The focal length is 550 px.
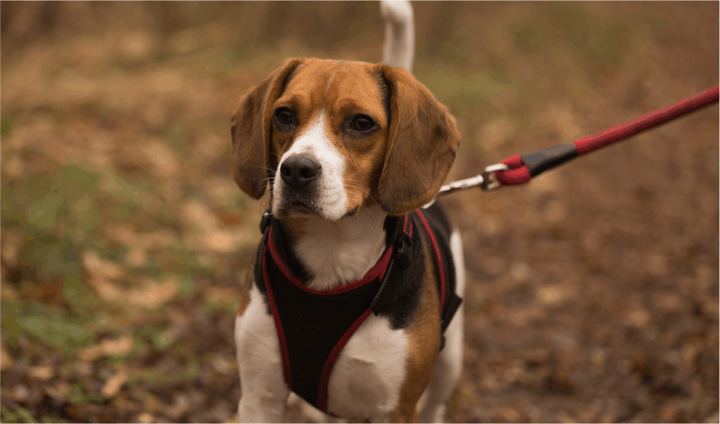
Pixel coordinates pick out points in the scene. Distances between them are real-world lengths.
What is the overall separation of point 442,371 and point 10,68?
8.87 m

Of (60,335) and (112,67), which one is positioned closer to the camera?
(60,335)

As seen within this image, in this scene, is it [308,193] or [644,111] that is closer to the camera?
[308,193]

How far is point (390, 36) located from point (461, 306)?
170 centimetres

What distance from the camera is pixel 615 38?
16172mm

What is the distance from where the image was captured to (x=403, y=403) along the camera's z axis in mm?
2584

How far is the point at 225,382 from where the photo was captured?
4426 millimetres

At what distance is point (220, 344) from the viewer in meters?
4.84

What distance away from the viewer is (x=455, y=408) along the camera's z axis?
4637mm

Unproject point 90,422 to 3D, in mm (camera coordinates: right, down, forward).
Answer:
(-1764, 1378, 3602)

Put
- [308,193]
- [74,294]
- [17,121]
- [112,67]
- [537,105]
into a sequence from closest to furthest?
[308,193]
[74,294]
[17,121]
[112,67]
[537,105]

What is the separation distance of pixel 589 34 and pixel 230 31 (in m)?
10.1

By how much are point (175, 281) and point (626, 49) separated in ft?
51.1

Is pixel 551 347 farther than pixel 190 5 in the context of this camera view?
No

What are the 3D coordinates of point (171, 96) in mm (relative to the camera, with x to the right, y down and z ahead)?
(-3273, -1996, 9539)

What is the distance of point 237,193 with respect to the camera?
736cm

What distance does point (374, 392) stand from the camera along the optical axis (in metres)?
2.54

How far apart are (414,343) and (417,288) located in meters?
0.26

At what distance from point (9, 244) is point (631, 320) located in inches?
242

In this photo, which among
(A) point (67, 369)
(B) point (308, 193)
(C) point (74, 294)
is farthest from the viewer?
(C) point (74, 294)

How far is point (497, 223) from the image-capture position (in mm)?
8422

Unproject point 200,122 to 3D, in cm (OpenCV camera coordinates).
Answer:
(-261, -146, 902)

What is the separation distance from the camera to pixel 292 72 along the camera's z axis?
8.87 feet
